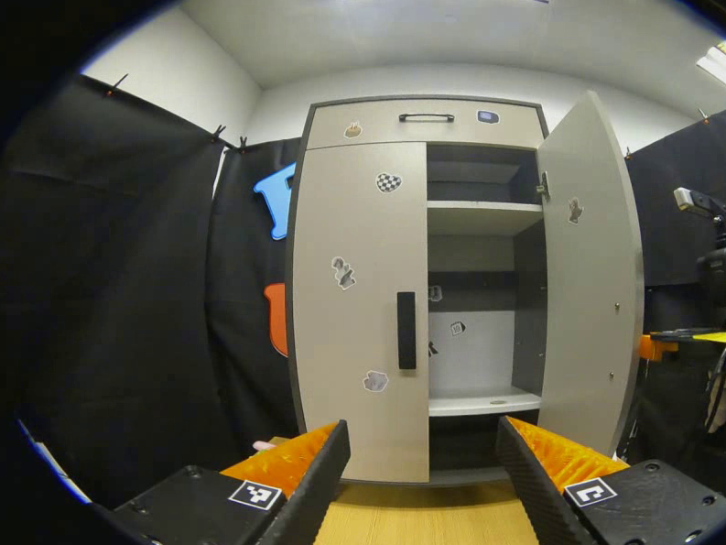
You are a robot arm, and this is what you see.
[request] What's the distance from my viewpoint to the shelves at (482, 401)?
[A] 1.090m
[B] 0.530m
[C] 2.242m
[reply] [B] 0.530m
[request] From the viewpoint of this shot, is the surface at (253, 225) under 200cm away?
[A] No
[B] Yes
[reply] [B] Yes
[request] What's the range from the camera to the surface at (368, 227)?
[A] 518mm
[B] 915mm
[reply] [A] 518mm
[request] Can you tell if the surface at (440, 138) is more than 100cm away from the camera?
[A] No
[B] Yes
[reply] [A] No
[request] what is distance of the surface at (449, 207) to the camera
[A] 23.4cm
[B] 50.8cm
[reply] [B] 50.8cm
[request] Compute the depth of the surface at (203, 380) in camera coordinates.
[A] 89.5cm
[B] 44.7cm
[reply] [A] 89.5cm
